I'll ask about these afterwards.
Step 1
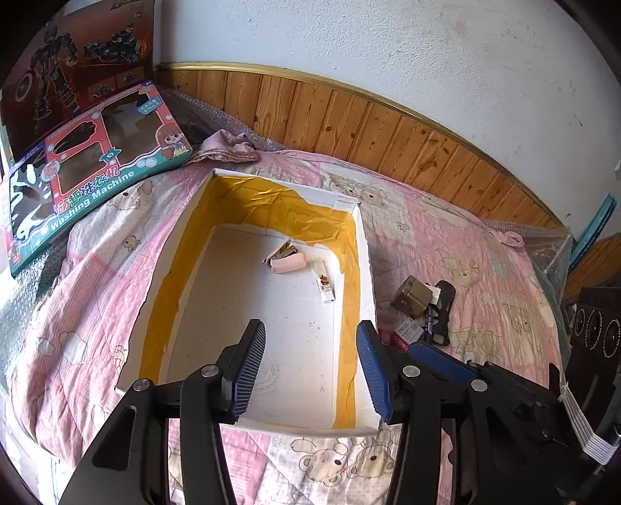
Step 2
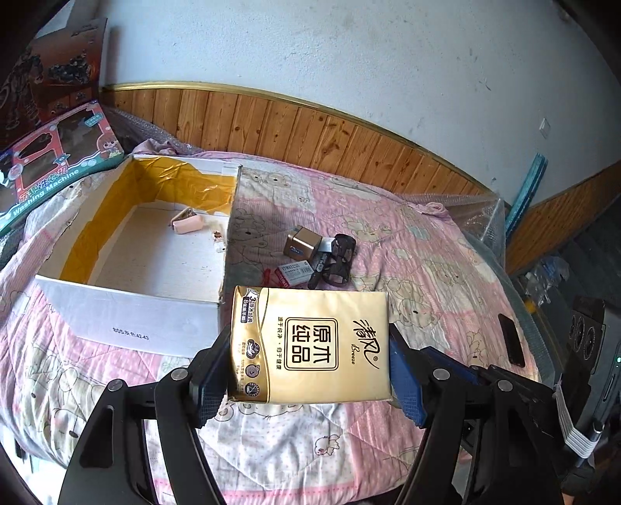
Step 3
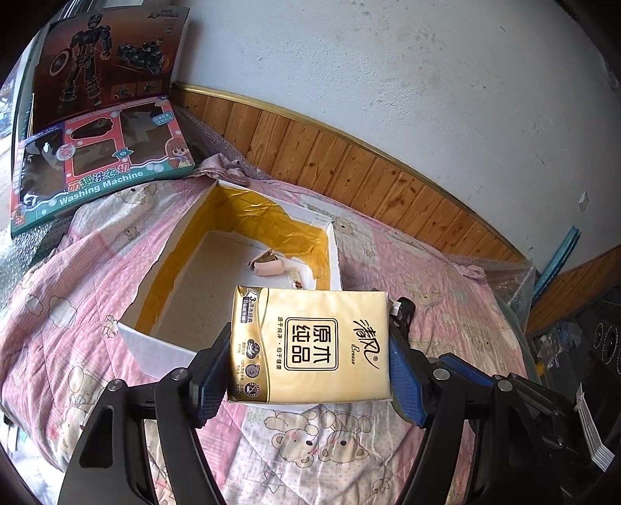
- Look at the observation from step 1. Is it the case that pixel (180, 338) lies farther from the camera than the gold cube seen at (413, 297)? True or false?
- False
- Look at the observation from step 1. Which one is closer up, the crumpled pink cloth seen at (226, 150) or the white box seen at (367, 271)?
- The white box
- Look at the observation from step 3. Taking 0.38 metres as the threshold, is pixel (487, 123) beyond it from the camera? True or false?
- True
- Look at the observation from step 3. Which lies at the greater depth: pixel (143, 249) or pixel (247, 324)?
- Pixel (143, 249)
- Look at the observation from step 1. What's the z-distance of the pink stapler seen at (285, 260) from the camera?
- Approximately 0.37 metres
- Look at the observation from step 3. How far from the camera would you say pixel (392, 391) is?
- Approximately 0.09 metres
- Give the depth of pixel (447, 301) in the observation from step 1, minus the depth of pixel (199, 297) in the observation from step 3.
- 0.06 metres
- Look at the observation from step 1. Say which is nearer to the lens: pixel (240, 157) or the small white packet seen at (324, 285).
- The small white packet seen at (324, 285)
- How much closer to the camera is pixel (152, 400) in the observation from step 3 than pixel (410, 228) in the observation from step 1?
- 0.49 metres
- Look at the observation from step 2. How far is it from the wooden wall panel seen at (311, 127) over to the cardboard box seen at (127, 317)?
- Approximately 0.69 metres
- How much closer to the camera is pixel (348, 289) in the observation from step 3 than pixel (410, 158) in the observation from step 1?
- 0.08 metres
